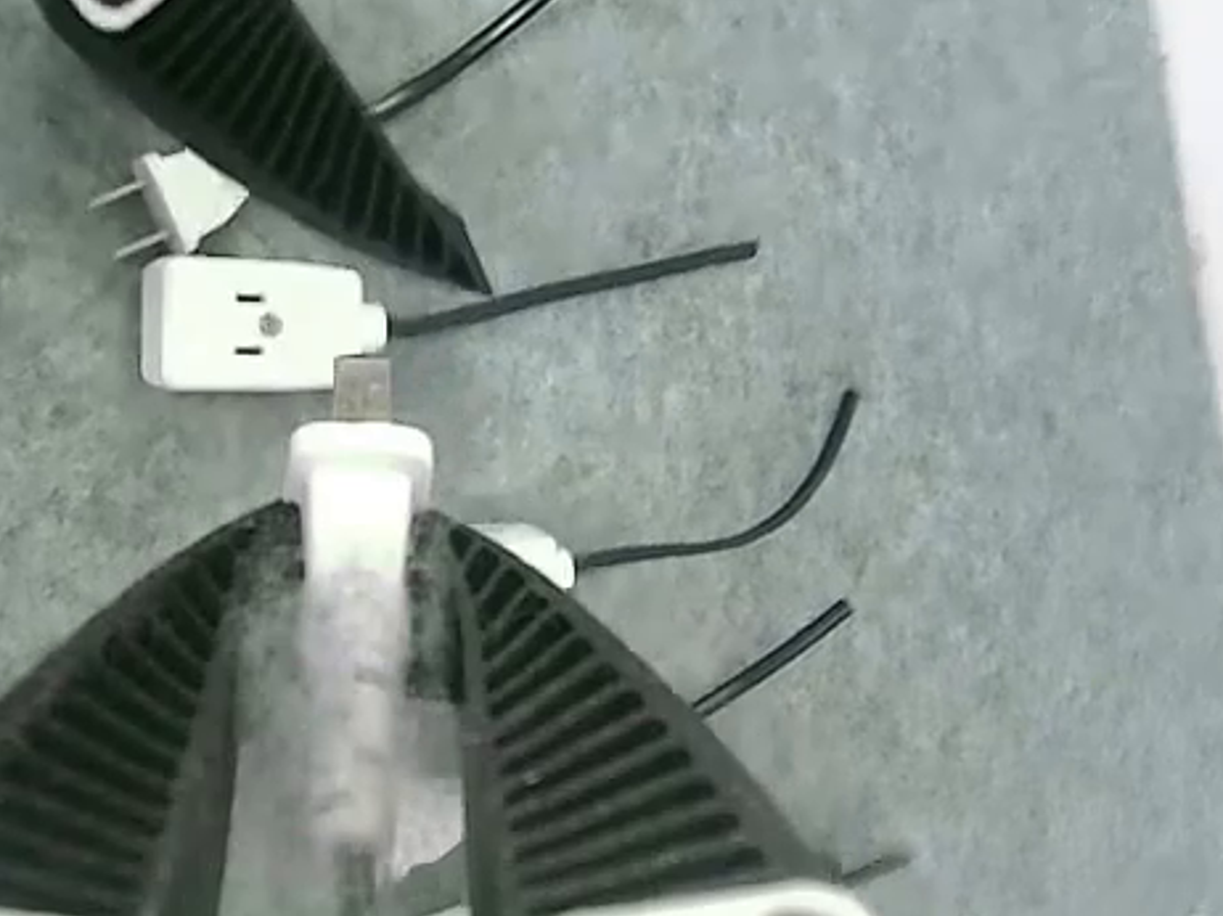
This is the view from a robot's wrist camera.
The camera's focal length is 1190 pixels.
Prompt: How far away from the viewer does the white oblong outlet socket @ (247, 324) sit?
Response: 27.3 centimetres.

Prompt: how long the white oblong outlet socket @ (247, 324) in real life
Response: 5.8 centimetres.

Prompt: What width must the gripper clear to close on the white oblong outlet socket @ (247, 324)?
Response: 3.0 centimetres.

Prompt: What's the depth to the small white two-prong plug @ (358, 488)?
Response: 12.4 centimetres.

